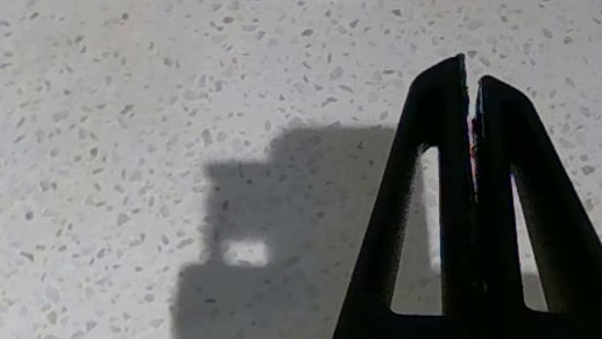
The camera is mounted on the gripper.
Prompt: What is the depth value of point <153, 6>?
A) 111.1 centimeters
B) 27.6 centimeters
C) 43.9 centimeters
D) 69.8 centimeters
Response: B

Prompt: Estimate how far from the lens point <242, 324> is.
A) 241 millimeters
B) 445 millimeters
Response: A

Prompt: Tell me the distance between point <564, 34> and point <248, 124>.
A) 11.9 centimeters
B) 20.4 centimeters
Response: A

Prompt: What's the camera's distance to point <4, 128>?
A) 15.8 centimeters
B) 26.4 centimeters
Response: B

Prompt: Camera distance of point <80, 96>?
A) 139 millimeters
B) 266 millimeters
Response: B

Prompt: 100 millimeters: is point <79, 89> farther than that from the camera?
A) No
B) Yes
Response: B

